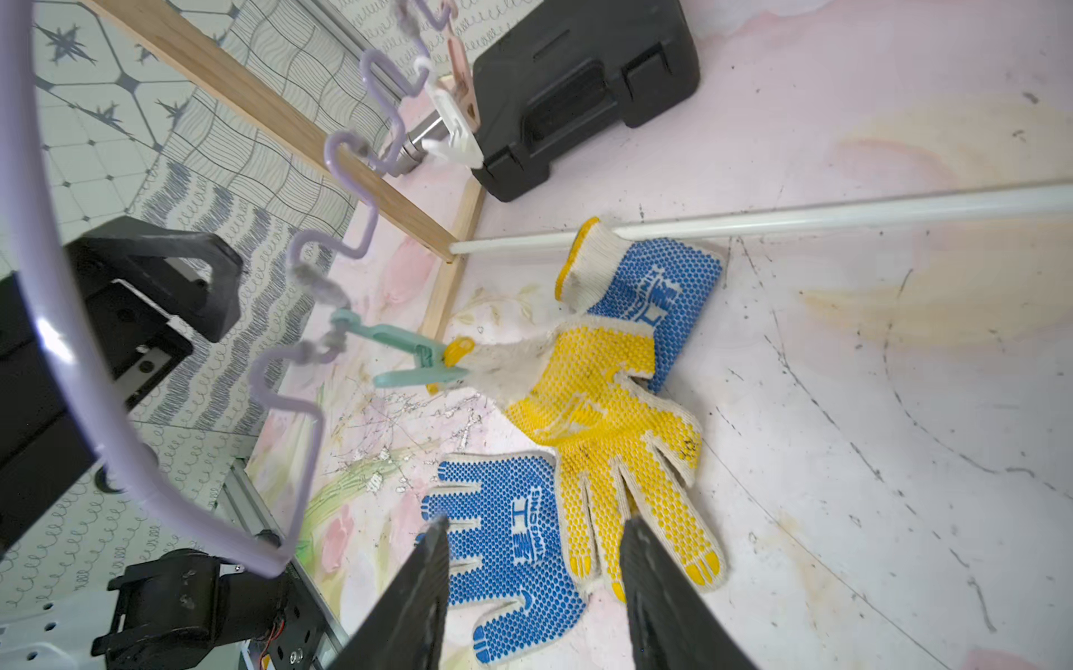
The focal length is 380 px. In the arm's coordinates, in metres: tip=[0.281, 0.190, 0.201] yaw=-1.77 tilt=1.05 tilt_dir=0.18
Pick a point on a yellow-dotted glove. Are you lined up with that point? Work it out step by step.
Yellow-dotted glove: pixel (560, 384)
Spot straight below the gripper: (691, 538)
Offset right in the picture ~ -0.039 m
Offset up in the picture ~ 0.073 m
Picture right, in the arm's axes = (cos(yaw), sin(yaw)) = (cos(-1.77), sin(-1.77)) = (-0.198, -0.980)
Picture up, in the arm's axes = (-sin(yaw), cos(yaw)) = (0.980, -0.198)
Move = offset right * picture right + offset up * picture up = -0.039 * (-0.198, -0.980) + 0.073 * (0.980, -0.198) = (0.079, 0.024) m
Target = tip + move = (0.281, 0.190) + (0.079, 0.024) = (0.360, 0.214) m
Length of the move = sqrt(0.079**2 + 0.024**2) = 0.083 m
Lined up (within 0.02 m)? 0.083 >= 0.02, so no
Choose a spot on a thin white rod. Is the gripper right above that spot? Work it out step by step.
Thin white rod: pixel (844, 217)
Spot straight below the gripper: (691, 538)
Offset right in the picture ~ 0.124 m
Offset up in the picture ~ 0.169 m
Picture right, in the arm's axes = (cos(yaw), sin(yaw)) = (cos(-1.77), sin(-1.77)) = (-0.198, -0.980)
Picture up, in the arm's axes = (-sin(yaw), cos(yaw)) = (0.980, -0.198)
Move = offset right * picture right + offset up * picture up = 0.124 * (-0.198, -0.980) + 0.169 * (0.980, -0.198) = (0.141, -0.155) m
Target = tip + move = (0.281, 0.190) + (0.141, -0.155) = (0.422, 0.035) m
Length of the move = sqrt(0.141**2 + (-0.155)**2) = 0.210 m
Lined up (within 0.02 m)? 0.210 >= 0.02, so no
